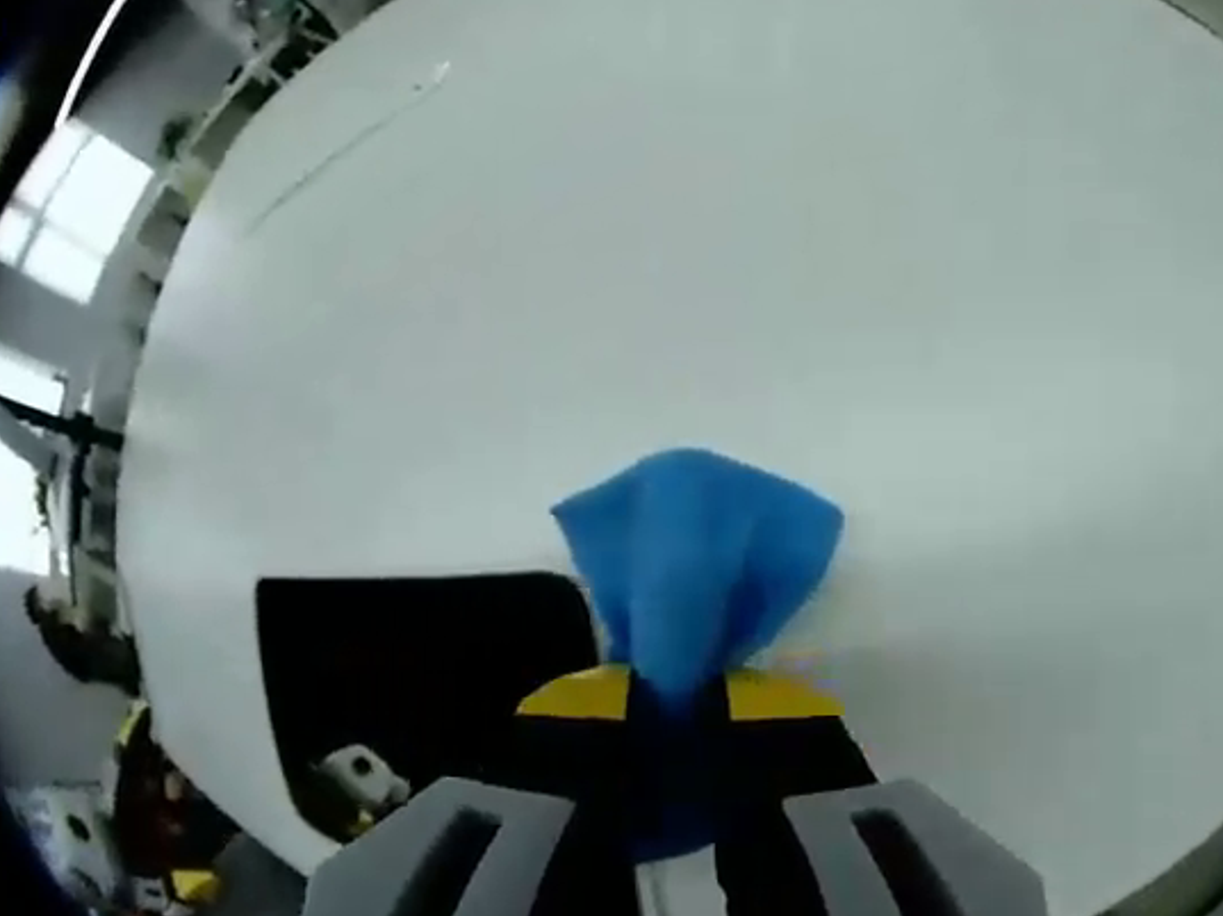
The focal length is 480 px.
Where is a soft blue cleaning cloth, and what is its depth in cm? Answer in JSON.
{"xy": [700, 550], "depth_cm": 10.1}
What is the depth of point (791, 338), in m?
0.156
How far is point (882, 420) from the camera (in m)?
0.142
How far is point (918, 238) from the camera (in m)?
0.150
